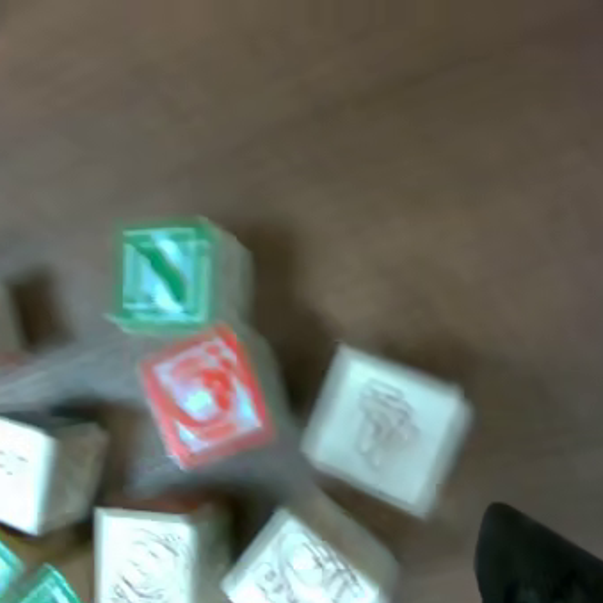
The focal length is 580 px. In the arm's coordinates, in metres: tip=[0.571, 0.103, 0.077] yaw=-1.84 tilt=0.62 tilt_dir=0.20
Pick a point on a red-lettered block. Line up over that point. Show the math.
Red-lettered block: pixel (210, 379)
Spot straight below the gripper: (318, 466)
Error right in the picture ≈ -0.024 m
Error up in the picture ≈ 0.027 m
Picture right, in the arm's axes = (cos(yaw), sin(yaw)) = (cos(-1.84), sin(-1.84)) = (-0.266, -0.964)
Picture up, in the arm's axes = (-sin(yaw), cos(yaw)) = (0.964, -0.266)
Move = error right · picture right + error up · picture up = -0.024 · (-0.266, -0.964) + 0.027 · (0.964, -0.266) = (0.032, 0.016) m
New position = tip + move = (0.571, 0.103) + (0.032, 0.016) = (0.603, 0.119) m
Length of the move = √(0.032² + 0.016²) = 0.036 m
Lined up before moving (within 0.02 m)? 0.036 ≥ 0.02, so no
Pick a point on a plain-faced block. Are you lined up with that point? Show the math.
Plain-faced block: pixel (36, 452)
Spot straight below the gripper: (318, 466)
Error right in the picture ≈ -0.080 m
Error up in the picture ≈ 0.004 m
Picture right, in the arm's axes = (cos(yaw), sin(yaw)) = (cos(-1.84), sin(-1.84)) = (-0.266, -0.964)
Picture up, in the arm's axes = (-sin(yaw), cos(yaw)) = (0.964, -0.266)
Move = error right · picture right + error up · picture up = -0.080 · (-0.266, -0.964) + 0.004 · (0.964, -0.266) = (0.025, 0.076) m
New position = tip + move = (0.571, 0.103) + (0.025, 0.076) = (0.596, 0.179) m
Length of the move = √(0.025² + 0.076²) = 0.080 m
Lined up (within 0.02 m)? 0.080 ≥ 0.02, so no
